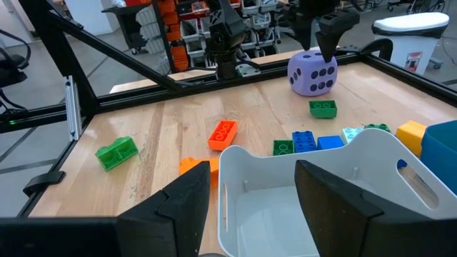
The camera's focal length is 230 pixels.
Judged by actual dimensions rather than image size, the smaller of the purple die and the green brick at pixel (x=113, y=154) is the green brick.
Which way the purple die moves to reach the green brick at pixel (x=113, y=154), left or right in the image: left.
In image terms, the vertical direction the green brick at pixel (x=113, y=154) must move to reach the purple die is up.
